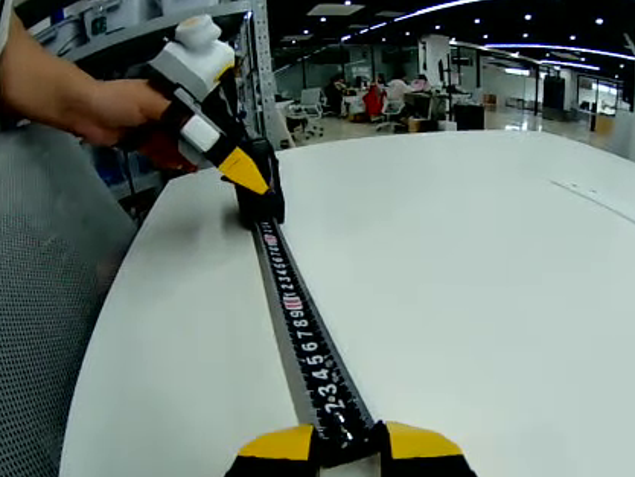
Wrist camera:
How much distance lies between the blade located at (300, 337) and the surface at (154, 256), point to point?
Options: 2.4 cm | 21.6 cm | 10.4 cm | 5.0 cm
21.6 cm
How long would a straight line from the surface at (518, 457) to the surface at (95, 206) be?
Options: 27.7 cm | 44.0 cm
44.0 cm
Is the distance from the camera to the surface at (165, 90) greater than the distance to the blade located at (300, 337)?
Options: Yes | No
Yes
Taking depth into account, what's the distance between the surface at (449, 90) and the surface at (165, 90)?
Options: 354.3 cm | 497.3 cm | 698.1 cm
497.3 cm
